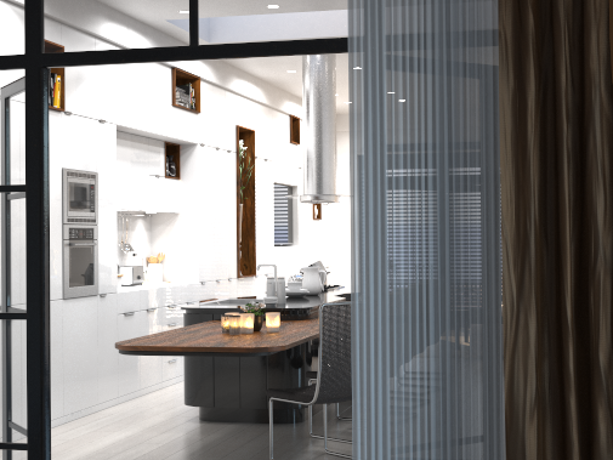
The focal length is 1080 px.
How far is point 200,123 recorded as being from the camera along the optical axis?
36.9 ft

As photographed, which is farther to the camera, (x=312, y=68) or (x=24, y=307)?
(x=312, y=68)

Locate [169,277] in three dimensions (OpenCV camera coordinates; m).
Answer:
(-1.43, 0.49, 11.25)

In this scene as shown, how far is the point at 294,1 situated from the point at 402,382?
4.89 ft

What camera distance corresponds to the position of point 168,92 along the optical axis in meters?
10.4

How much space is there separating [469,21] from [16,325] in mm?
2162

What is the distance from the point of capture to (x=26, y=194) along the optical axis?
4.34m

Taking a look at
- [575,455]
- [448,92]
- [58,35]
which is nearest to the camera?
[575,455]

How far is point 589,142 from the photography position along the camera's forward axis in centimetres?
347

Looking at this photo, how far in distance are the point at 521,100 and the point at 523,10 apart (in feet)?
0.96

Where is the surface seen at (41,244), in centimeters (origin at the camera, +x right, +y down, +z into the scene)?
(-105, 6, 431)

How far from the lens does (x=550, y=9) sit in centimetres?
352

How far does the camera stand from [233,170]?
1228cm

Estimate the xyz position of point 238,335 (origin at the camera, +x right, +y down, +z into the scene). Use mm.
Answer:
(-427, 665, 6794)

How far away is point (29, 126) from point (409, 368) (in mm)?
1834

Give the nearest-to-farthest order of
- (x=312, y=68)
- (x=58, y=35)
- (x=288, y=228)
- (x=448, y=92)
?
(x=448, y=92)
(x=58, y=35)
(x=312, y=68)
(x=288, y=228)

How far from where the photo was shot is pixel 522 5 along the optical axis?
349cm

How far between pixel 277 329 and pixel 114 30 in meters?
3.14

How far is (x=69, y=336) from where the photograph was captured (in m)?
8.39

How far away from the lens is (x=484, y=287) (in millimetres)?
3638

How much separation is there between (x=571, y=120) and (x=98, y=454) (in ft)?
15.0

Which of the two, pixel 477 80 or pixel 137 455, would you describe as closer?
pixel 477 80

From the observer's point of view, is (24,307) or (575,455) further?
(24,307)
